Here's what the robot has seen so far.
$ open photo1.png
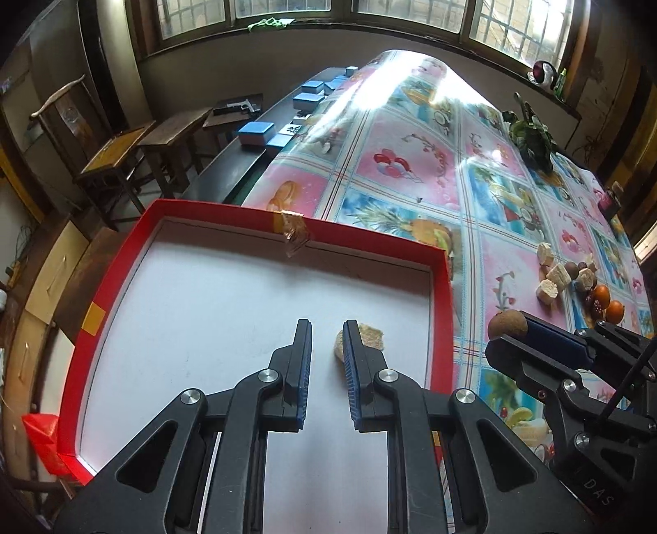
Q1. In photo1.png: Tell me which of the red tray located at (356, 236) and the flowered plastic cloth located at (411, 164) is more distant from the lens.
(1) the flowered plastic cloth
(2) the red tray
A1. (1)

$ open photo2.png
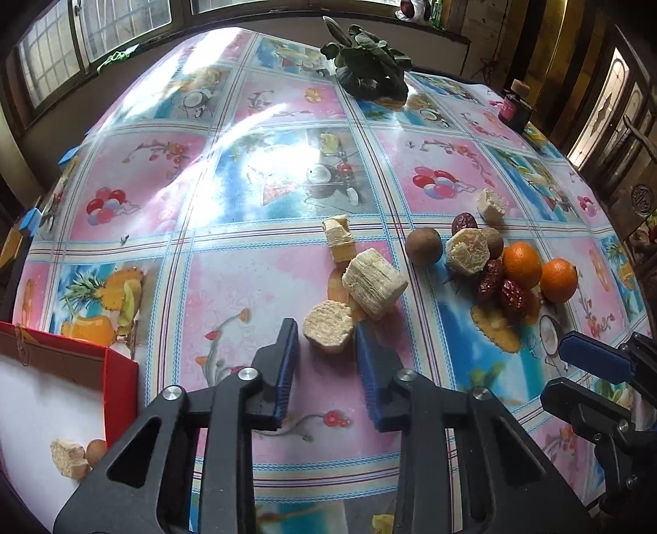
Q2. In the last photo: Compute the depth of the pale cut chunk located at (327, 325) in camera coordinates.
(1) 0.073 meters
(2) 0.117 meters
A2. (2)

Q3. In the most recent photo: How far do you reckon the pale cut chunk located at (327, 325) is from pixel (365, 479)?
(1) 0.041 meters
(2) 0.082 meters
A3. (2)

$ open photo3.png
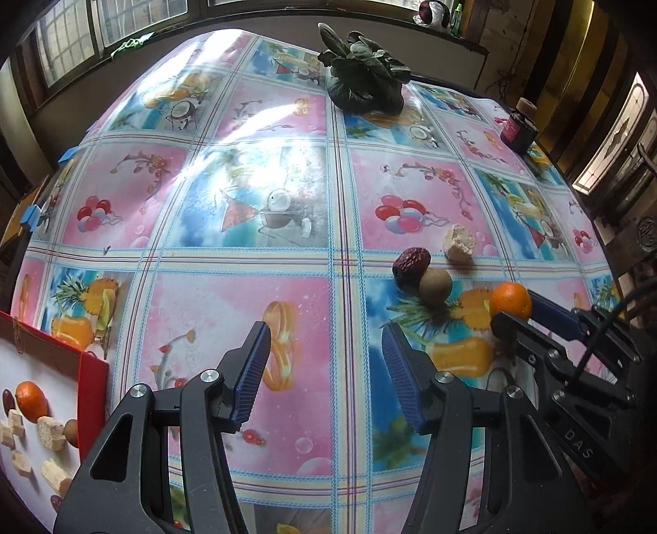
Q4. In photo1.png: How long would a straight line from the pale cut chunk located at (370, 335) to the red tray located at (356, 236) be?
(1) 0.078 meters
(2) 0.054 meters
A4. (1)

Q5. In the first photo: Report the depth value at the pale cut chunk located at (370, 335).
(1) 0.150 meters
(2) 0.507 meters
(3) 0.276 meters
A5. (1)

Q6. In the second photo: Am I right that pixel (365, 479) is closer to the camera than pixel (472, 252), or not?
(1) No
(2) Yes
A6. (2)

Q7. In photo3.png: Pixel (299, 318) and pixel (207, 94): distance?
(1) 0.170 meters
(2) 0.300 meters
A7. (2)

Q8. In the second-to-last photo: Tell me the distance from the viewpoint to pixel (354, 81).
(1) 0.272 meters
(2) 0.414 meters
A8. (1)

